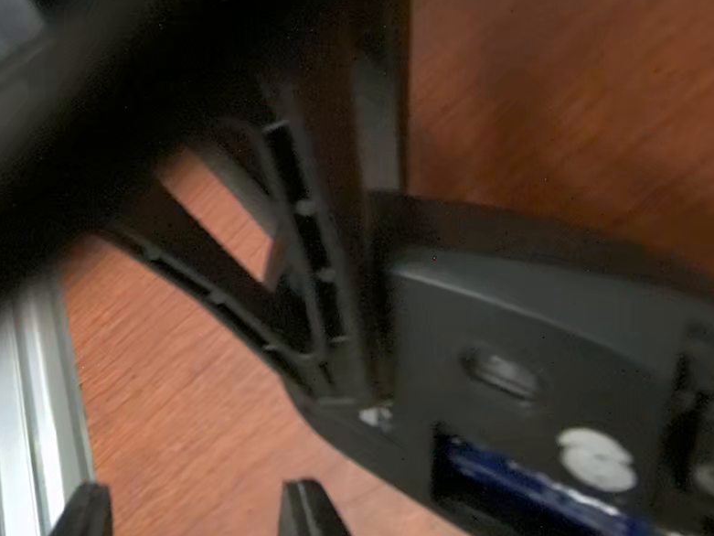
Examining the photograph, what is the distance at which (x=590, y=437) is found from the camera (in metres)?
0.108

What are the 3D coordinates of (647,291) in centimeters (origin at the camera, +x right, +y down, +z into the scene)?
(3.9, 0.2, 9.9)

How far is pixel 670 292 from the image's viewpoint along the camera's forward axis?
98mm

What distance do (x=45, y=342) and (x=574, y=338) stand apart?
8.71 inches

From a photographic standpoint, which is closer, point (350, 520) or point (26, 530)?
point (350, 520)

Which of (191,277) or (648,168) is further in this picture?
(648,168)

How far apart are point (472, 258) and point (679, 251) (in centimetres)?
5.8

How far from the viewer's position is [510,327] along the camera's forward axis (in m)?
0.104

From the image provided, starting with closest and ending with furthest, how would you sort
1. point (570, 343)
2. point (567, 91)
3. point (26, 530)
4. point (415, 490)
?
point (570, 343), point (415, 490), point (567, 91), point (26, 530)

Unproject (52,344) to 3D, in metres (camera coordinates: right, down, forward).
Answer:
(-0.129, 0.031, 0.247)

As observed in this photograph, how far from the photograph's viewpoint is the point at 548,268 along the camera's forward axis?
102mm

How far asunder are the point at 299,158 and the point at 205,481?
135 mm

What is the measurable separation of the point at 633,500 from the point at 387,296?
1.74 inches

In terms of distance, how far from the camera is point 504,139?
164 millimetres

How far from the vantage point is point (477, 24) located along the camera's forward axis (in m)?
0.173

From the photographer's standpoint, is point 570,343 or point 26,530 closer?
point 570,343

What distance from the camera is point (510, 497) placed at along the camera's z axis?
0.125 meters

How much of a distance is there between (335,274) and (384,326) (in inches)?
0.65

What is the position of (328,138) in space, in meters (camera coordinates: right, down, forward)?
(-0.004, -0.018, 0.089)

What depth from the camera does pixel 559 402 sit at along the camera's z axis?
10.7cm

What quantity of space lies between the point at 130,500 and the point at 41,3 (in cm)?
18.1

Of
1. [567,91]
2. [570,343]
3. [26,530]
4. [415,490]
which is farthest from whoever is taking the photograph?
[26,530]

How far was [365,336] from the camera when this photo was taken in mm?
112
